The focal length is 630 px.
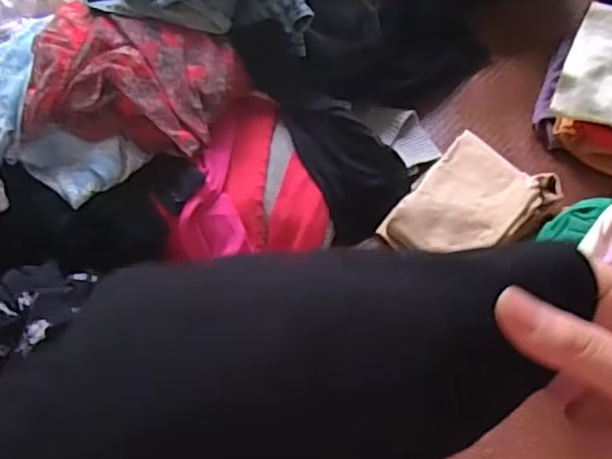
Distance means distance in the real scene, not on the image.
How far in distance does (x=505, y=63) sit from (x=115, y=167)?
22.88 inches

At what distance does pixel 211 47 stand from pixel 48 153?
0.805 ft

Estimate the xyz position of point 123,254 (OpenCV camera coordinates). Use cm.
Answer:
(-23.6, 3.7, 80.4)

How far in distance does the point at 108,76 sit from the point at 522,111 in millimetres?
567

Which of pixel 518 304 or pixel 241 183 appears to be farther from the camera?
pixel 241 183

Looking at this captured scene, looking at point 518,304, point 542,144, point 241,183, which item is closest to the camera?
point 518,304

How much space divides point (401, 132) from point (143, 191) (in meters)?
0.37

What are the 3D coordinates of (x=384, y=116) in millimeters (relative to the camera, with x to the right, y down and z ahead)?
(111, -154, 927)

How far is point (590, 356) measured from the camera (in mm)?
214

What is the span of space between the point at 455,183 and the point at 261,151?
0.26m

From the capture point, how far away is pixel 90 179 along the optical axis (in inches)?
31.07

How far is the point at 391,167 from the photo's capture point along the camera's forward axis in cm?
86.6

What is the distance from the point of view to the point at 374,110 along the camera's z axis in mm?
925

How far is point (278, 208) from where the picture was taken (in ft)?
2.66

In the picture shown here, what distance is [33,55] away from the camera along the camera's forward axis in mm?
799

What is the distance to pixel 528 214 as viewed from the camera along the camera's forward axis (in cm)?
81.4

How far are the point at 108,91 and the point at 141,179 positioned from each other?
0.11 metres

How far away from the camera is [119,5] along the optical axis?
32.13 inches

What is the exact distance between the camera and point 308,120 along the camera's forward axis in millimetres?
806

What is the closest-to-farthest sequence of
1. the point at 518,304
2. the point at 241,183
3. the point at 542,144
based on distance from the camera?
the point at 518,304 → the point at 241,183 → the point at 542,144

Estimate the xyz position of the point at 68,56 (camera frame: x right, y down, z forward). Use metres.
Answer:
(-0.288, -0.202, 0.787)
